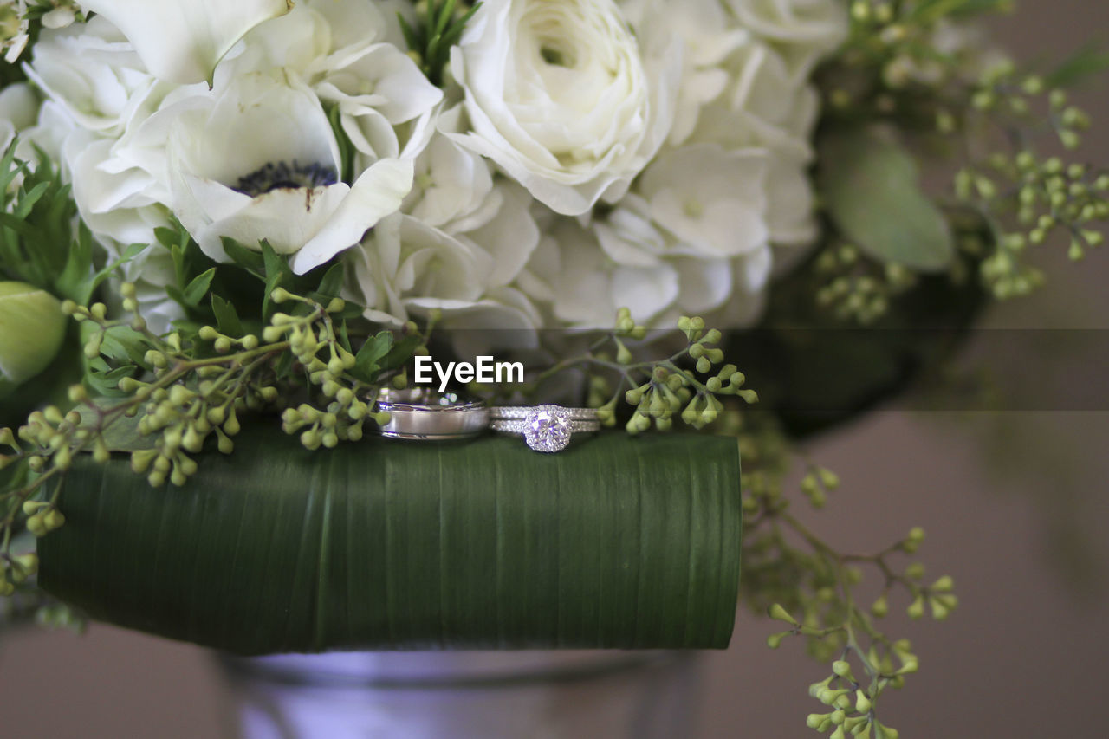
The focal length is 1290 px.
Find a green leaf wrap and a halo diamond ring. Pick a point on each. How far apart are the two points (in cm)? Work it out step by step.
Green leaf wrap: pixel (411, 548), depth ≈ 21.9 cm
Halo diamond ring: pixel (545, 424), depth ≈ 22.8 cm
Gap in the image plane ≈ 3.1 cm
Depth gap = 22.8 - 21.9 = 0.9 cm
Straight-line distance = √(gap in the image plane² + depth gap²) = √(3.1² + 0.9²) = 3.2 cm
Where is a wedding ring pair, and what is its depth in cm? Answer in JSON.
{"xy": [479, 418], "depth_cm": 23.1}
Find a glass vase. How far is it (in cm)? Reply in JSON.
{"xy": [463, 695], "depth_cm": 24.7}
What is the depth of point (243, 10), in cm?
20.9
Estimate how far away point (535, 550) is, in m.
0.222
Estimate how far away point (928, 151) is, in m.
0.328
